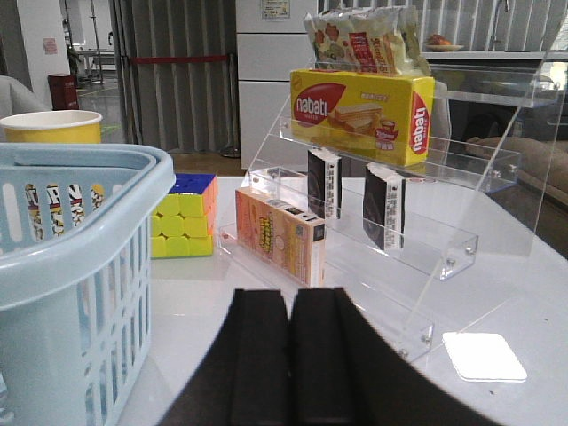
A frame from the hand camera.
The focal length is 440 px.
the spot at (126, 405) distance to camera: 349 millimeters
the spot at (43, 201) or the spot at (478, 305) nearer camera: the spot at (43, 201)
distant one of the nabati box at (363, 114), the spot at (313, 303): the nabati box at (363, 114)
Euclidean the spot at (43, 201)–the nabati box at (363, 114): 333 millimeters
distance between the spot at (313, 303) and the spot at (98, 185): 322 millimeters
